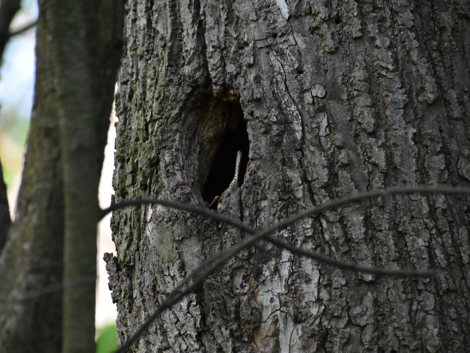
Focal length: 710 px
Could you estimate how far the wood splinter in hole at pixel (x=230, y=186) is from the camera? 68.5 centimetres from the camera.
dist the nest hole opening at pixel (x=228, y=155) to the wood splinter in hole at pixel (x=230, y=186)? Around 15.6 centimetres, point to point.
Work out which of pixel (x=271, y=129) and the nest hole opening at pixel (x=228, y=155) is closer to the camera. Pixel (x=271, y=129).
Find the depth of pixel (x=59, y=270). About 48.8 centimetres.
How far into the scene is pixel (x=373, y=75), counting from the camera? Depth: 66.6 centimetres.
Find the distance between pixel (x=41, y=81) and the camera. 49.0 centimetres, roughly.
